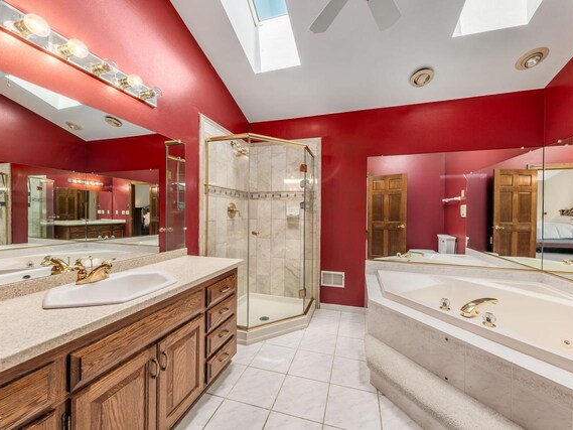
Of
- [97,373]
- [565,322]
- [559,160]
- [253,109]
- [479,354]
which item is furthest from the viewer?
[253,109]

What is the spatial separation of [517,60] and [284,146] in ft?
7.67

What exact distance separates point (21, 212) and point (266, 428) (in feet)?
5.66

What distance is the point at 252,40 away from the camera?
2433mm

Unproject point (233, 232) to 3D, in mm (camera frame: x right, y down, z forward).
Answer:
(-630, 205, 2871)

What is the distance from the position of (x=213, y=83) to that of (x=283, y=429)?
2985mm

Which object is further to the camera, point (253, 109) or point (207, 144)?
point (253, 109)

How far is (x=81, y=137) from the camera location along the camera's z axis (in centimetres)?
151

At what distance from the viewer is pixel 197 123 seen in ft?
7.77

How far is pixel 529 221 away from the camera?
2215mm

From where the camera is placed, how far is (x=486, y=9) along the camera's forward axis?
1.84 metres

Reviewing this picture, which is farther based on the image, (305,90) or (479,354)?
(305,90)

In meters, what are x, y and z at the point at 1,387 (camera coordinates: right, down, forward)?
(-0.77, 0.46, 0.67)

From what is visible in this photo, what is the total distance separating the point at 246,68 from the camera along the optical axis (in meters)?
2.49

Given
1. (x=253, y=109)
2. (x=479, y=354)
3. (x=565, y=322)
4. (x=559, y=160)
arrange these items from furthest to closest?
(x=253, y=109) → (x=559, y=160) → (x=565, y=322) → (x=479, y=354)

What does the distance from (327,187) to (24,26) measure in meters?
2.56

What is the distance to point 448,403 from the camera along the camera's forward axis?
1244mm

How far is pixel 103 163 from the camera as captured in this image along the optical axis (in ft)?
5.33

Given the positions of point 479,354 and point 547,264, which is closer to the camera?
point 479,354

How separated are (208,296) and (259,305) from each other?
1489mm

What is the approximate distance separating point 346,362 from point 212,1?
10.4 feet

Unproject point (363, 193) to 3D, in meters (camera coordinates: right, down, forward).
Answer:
(0.92, -0.25, 2.81)

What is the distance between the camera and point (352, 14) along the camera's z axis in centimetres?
187
